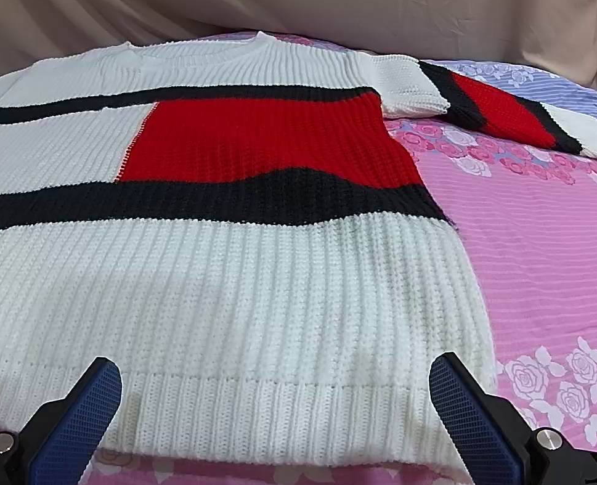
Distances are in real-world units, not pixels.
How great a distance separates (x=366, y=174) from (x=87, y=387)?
223 mm

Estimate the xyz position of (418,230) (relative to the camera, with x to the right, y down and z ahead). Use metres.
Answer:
(0.068, -0.007, 0.211)

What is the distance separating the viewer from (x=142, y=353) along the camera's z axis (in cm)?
14.7

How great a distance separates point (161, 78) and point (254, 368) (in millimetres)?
379

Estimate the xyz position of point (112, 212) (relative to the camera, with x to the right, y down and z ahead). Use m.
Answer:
(-0.113, -0.019, 0.214)

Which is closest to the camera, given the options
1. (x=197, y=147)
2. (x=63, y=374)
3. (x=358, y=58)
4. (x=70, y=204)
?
(x=63, y=374)

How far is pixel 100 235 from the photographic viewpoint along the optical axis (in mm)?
197

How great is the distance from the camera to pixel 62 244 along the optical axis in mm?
189

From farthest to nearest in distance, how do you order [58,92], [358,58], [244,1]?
[244,1] > [358,58] > [58,92]

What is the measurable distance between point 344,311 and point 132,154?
0.203 metres

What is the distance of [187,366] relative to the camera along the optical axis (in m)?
0.146

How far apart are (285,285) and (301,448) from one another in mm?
78

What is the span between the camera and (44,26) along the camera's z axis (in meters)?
0.502

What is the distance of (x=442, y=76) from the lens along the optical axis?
0.435 m

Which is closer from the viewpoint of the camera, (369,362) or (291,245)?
(369,362)

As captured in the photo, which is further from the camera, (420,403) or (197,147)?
(197,147)

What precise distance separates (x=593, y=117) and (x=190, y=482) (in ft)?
2.181

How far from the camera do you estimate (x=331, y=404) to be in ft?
0.456

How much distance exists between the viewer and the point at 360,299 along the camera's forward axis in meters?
0.176

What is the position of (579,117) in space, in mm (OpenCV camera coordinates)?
(421, -189, 435)

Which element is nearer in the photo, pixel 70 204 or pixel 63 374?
pixel 63 374

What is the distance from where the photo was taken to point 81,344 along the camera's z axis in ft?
0.476

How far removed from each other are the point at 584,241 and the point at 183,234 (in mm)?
296
